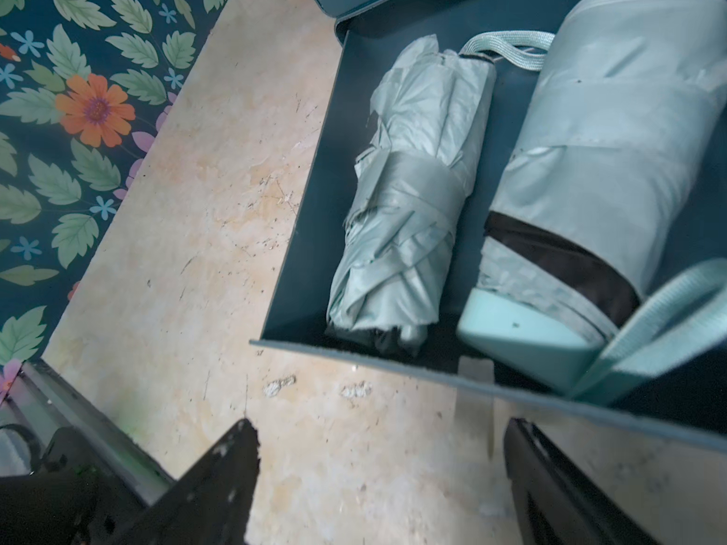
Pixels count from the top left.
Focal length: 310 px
Across and up/down, how far is the umbrella located at (416, 168) from where the TCP is pointing? Round it. right: 1 in / up: 2 in
Would moving the gripper 2 in in its pointing direction leave it still before the umbrella located at (416, 168)? (yes/no) yes
